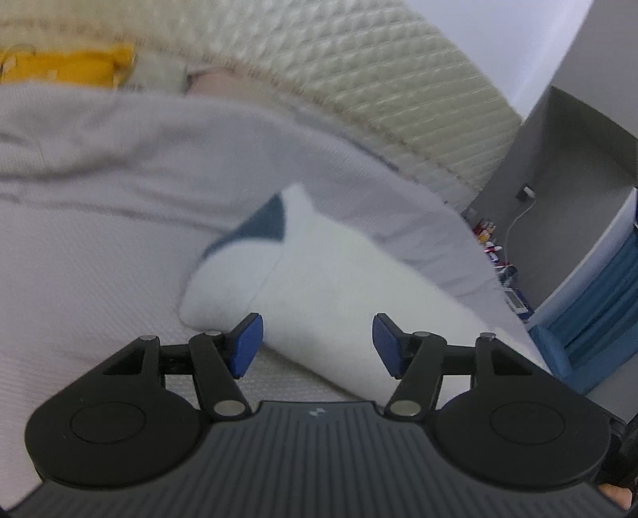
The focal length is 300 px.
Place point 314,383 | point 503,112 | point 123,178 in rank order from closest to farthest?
point 314,383
point 123,178
point 503,112

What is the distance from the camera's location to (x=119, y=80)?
0.463 meters

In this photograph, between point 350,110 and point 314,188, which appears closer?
point 314,188

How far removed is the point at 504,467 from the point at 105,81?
0.719 m

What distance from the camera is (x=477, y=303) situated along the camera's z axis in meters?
0.587

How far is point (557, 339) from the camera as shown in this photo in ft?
4.079

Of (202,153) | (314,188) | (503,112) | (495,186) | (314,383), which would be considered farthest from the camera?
(495,186)

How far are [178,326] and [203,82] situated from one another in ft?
1.722

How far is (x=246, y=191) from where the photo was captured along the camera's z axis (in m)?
0.420

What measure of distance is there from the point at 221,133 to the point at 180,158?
0.071m

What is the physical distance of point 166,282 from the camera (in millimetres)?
273

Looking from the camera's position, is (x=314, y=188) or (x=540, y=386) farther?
(x=314, y=188)

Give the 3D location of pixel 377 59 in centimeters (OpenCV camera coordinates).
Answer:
(15.0, -48.3, 64.5)

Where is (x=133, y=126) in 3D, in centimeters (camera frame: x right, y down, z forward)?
(-25.6, -16.7, 32.7)

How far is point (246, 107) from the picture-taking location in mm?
414

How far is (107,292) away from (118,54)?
1.797ft

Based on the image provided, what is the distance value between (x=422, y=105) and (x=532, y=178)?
76.6cm

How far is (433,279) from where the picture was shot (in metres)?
0.567

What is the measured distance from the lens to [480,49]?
29.11 inches

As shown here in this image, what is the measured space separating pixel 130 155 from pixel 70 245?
0.159m

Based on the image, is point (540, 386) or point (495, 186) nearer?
point (540, 386)

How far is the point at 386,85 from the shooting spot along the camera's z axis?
0.696 m

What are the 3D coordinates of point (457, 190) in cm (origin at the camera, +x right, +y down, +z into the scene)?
(51.6, -21.4, 101.1)
